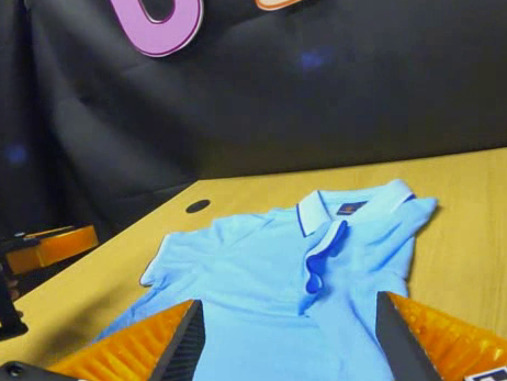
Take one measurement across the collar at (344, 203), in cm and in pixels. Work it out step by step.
True span ≈ 16.9 cm
Endpoints: (297, 217), (407, 186)
Apparent span = √((407 − 297)² + (217 − 186)²) = 114 px
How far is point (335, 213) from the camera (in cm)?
50.4
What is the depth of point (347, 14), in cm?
51.8
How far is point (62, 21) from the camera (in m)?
0.763
